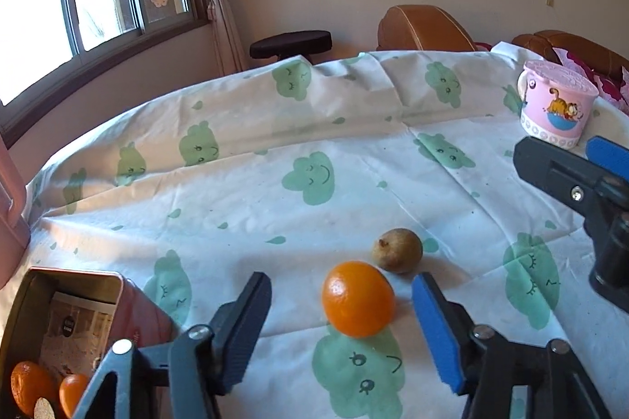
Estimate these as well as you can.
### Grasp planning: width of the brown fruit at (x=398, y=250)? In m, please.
About 0.028m

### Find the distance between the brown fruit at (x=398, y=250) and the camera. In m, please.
About 0.149m

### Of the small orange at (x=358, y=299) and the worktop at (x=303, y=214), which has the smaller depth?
The small orange

